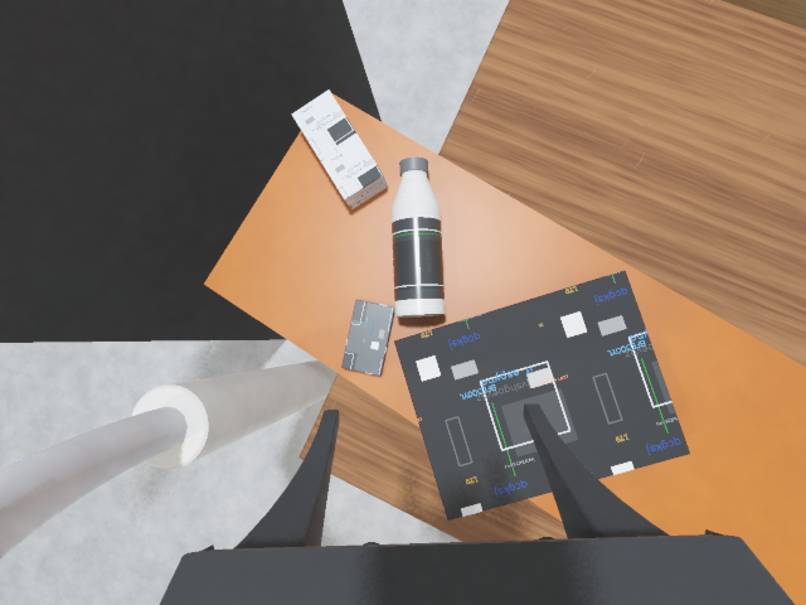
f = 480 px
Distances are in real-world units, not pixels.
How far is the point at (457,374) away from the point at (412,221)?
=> approx. 15.6 cm
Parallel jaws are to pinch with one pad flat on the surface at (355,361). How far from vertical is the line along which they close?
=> approx. 0°
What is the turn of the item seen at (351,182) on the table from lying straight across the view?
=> approx. 58°
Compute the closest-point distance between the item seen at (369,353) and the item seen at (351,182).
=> approx. 10.0 cm
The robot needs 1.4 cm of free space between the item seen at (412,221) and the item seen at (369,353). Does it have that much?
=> no
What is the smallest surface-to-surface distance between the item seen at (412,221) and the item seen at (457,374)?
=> approx. 1.1 cm
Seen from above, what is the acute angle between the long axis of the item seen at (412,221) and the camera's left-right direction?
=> approx. 88°
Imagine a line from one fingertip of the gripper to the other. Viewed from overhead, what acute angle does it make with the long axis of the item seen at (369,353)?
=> approx. 77°
